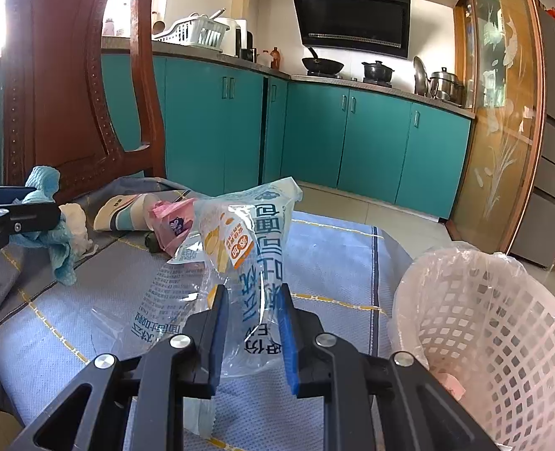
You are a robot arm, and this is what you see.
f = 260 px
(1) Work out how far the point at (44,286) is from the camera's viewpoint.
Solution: 18.9 centimeters
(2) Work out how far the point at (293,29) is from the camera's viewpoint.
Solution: 176.2 centimeters
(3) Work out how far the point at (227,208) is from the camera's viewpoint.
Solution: 14.5 centimeters
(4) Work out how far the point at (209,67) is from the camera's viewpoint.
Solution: 83.2 centimeters
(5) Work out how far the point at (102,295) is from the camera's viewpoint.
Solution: 20.3 centimeters
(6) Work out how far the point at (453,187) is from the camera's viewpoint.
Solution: 139.5 centimeters
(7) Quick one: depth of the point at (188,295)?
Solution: 15.1 centimeters
